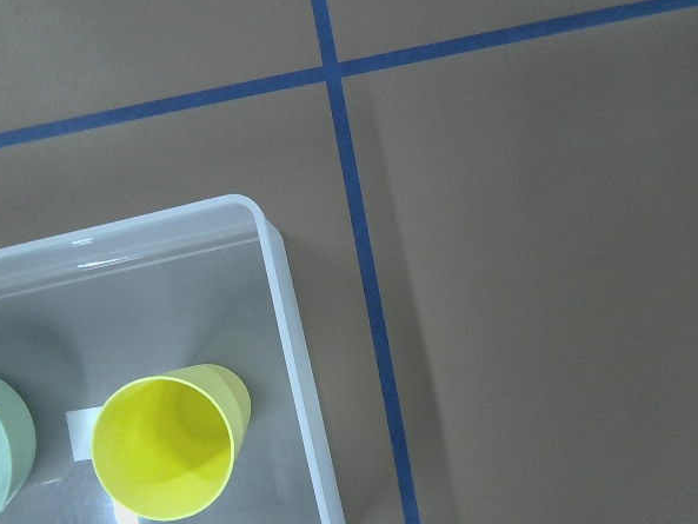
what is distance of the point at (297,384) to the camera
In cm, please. about 26.9 centimetres
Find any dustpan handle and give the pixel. not found
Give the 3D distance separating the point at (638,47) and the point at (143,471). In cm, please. about 39.5 centimetres
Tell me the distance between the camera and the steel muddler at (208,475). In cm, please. not visible
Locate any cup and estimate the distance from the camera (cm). (166,450), 32.8 centimetres
